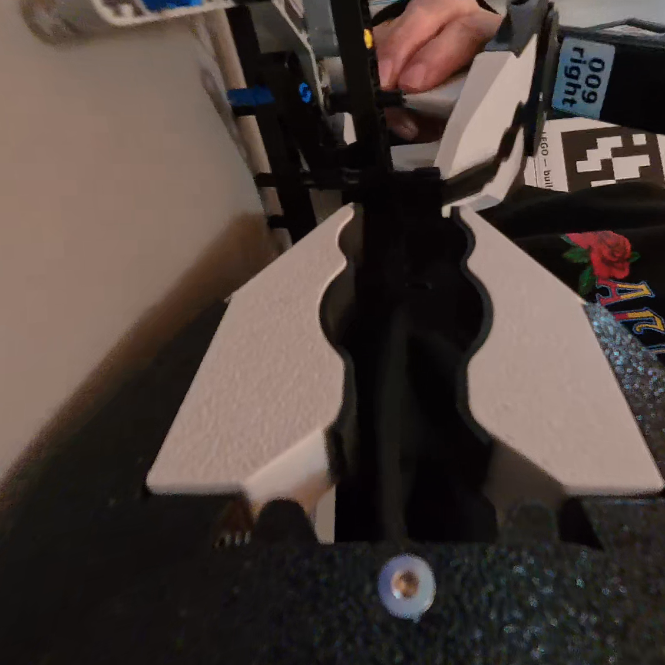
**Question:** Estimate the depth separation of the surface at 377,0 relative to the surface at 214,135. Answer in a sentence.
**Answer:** The offset in depth of the surface at 377,0 relative to the surface at 214,135 is 127.6 inches.

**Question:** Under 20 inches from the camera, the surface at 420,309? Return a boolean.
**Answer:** true

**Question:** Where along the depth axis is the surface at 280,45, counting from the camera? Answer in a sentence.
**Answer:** The photo places the surface at 280,45 at a depth of 4.6 inches.

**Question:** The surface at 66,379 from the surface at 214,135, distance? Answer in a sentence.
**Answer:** The segment joining the surface at 66,379 and the surface at 214,135 has a length of 3.1 inches.

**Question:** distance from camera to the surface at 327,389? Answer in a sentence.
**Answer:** From the viewpoint of this photo, the surface at 327,389 is 3.2 inches away.

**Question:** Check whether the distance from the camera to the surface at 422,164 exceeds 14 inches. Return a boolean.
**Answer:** false

